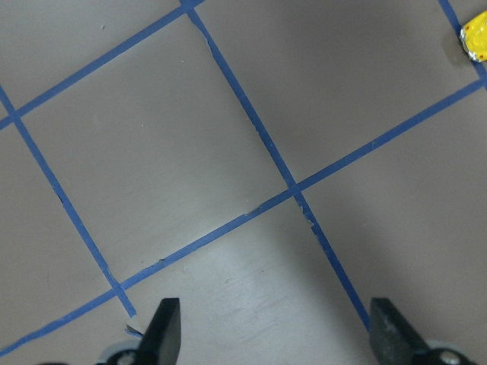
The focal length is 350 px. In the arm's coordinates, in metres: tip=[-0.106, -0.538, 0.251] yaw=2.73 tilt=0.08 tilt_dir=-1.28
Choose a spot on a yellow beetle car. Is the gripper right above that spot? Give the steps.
Yellow beetle car: pixel (474, 30)
Where the gripper would land: (267, 222)
Offset right in the image ≈ 0.227 m
Offset up in the image ≈ 0.210 m
Image right, in the arm's axes = (cos(yaw), sin(yaw)) = (cos(2.73), sin(2.73)) = (-0.916, 0.400)
Image up, in the arm's axes = (-sin(yaw), cos(yaw)) = (-0.400, -0.916)
Move = offset right · image right + offset up · image up = 0.227 · (-0.916, 0.400) + 0.210 · (-0.400, -0.916) = (-0.292, -0.102) m
New position = tip + move = (-0.106, -0.538) + (-0.292, -0.102) = (-0.398, -0.640) m
Distance to move = √((-0.292)² + (-0.102)²) = 0.309 m
Lined up (within 0.02 m)? 0.309 ≥ 0.02, so no
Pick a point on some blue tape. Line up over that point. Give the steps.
Blue tape: pixel (41, 161)
Where the gripper would land: (267, 222)
Offset right in the image ≈ -0.267 m
Offset up in the image ≈ 0.076 m
Image right, in the arm's axes = (cos(yaw), sin(yaw)) = (cos(2.73), sin(2.73)) = (-0.916, 0.400)
Image up, in the arm's axes = (-sin(yaw), cos(yaw)) = (-0.400, -0.916)
Move = offset right · image right + offset up · image up = -0.267 · (-0.916, 0.400) + 0.076 · (-0.400, -0.916) = (0.214, -0.176) m
New position = tip + move = (-0.106, -0.538) + (0.214, -0.176) = (0.108, -0.714) m
Distance to move = √(0.214² + (-0.176)²) = 0.277 m
Lined up before the move (within 0.02 m)? 0.277 ≥ 0.02, so no
